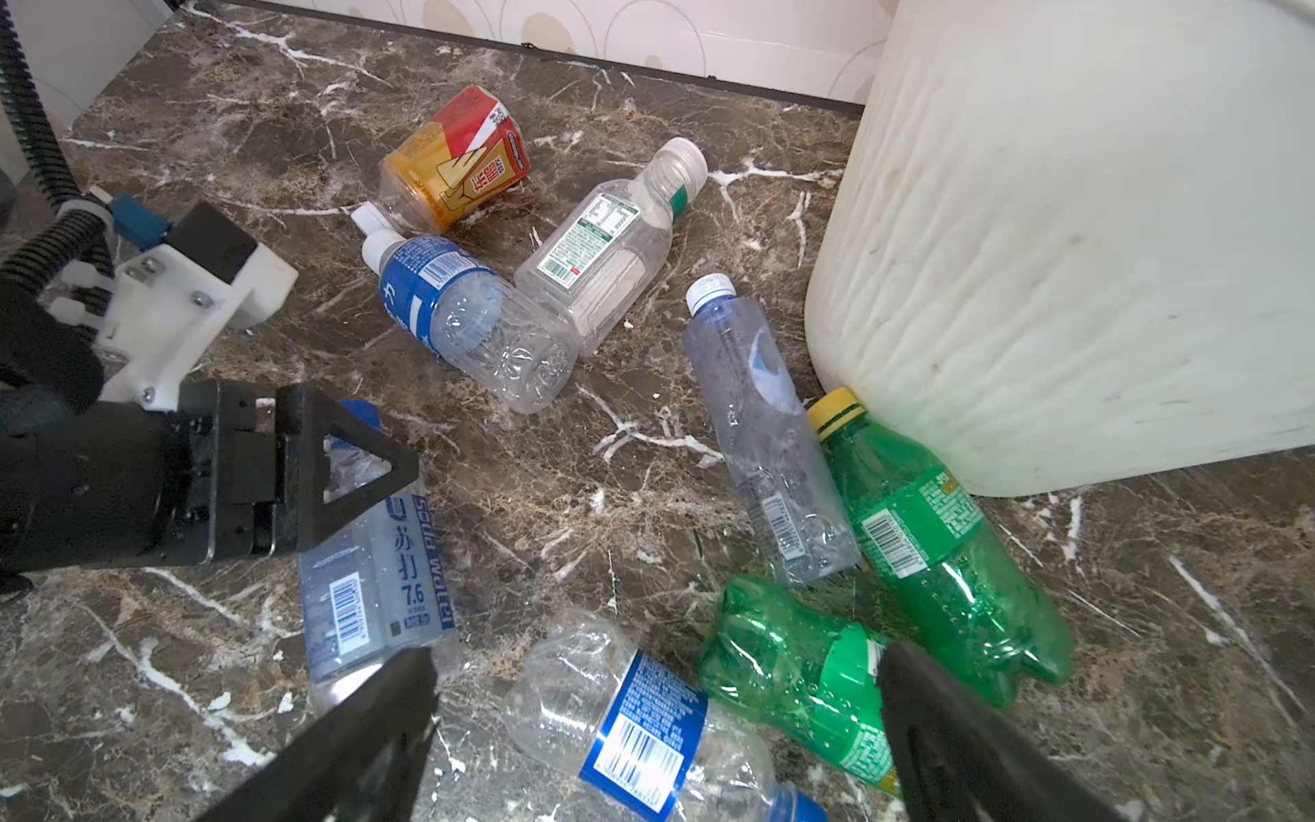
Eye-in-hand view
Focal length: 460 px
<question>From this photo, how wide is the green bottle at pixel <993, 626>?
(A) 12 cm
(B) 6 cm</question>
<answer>(B) 6 cm</answer>
